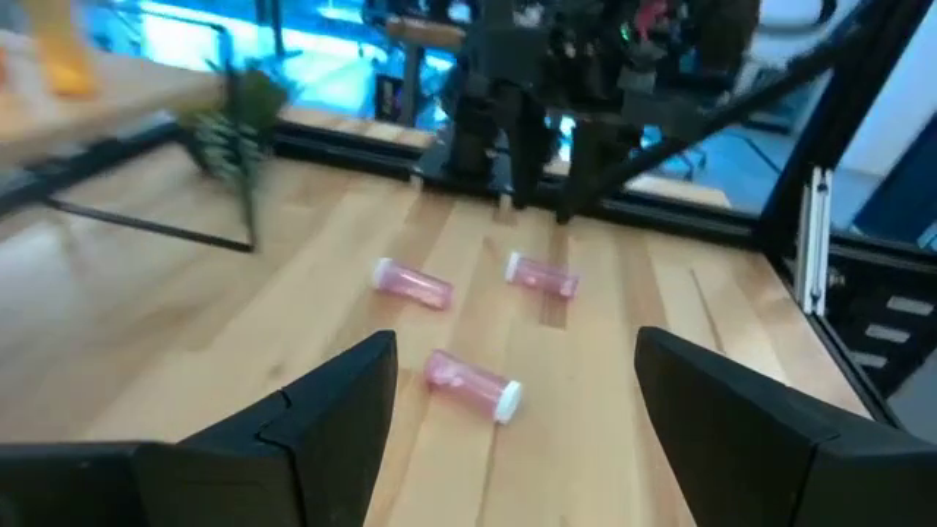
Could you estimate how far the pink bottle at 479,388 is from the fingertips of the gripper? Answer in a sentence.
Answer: That's about 0.199 metres.
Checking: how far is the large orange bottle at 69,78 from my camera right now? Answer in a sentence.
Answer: It's 0.257 metres away.
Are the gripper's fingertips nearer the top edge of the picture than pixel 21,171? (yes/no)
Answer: No.
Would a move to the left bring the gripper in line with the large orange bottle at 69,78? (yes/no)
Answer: yes
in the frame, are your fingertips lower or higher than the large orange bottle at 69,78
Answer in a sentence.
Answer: The fingertips are lower in the frame.
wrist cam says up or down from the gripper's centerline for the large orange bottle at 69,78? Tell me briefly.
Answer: Looks like up.
